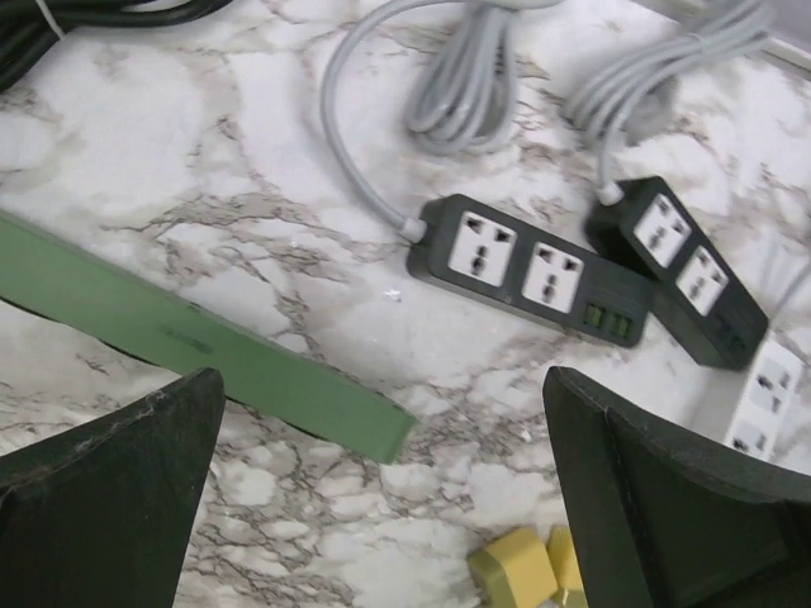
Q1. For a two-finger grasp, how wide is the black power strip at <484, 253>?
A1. Roughly 5.0 cm

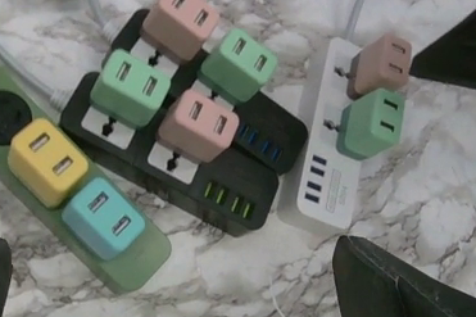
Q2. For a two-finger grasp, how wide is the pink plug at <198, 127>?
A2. Roughly 4.3 cm

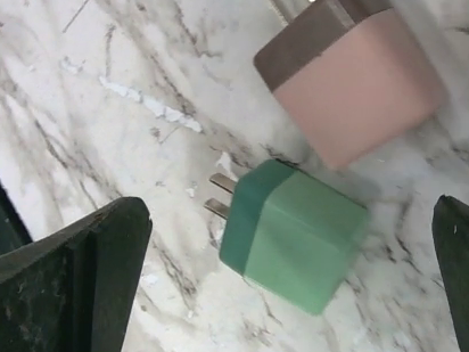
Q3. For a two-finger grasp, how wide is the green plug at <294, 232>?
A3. Roughly 4.7 cm

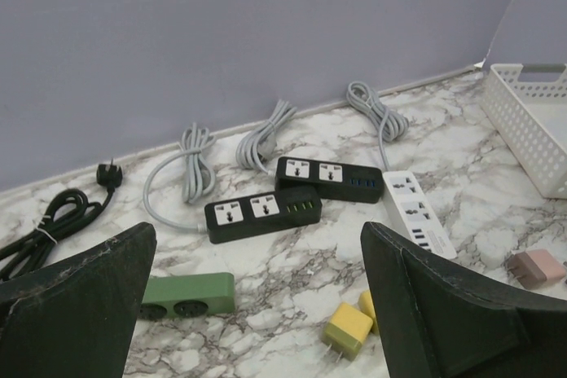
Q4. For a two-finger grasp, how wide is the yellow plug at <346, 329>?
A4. Roughly 3.9 cm

